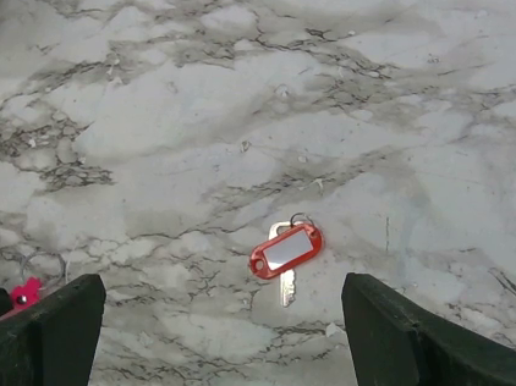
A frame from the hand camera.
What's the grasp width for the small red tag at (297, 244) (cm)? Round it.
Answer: 2 cm
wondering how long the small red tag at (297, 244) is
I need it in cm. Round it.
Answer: 5 cm
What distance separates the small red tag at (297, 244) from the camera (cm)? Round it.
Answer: 30 cm
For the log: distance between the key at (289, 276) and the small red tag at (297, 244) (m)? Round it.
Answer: 0.02 m
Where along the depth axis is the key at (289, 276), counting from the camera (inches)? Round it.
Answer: 12 in
